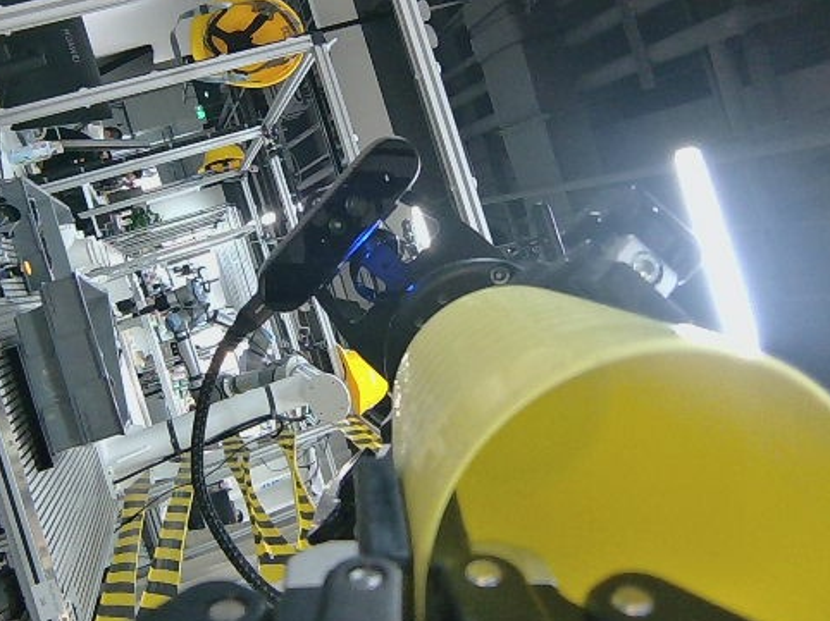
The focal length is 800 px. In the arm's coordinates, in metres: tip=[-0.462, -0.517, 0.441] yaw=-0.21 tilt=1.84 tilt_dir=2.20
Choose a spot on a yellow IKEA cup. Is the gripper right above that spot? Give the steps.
Yellow IKEA cup: at (603, 441)
Spot straight below the gripper: (400, 507)
Error right in the image ≈ -0.001 m
Error up in the image ≈ 0.008 m
Image right, in the arm's axes = (cos(yaw), sin(yaw)) = (cos(-0.21), sin(-0.21)) = (0.978, -0.208)
Image up, in the arm's axes = (-sin(yaw), cos(yaw)) = (0.208, 0.978)
Move = error right * image right + error up * image up = -0.001 * (0.978, -0.208) + 0.008 * (0.208, 0.978) = (0.001, 0.008) m
New position = tip + move = (-0.462, -0.517) + (0.001, 0.008) = (-0.461, -0.509) m
Distance to move = sqrt(0.001^2 + 0.008^2) = 0.008 m
Lined up (within 0.02 m)? 0.008 < 0.02, so yes
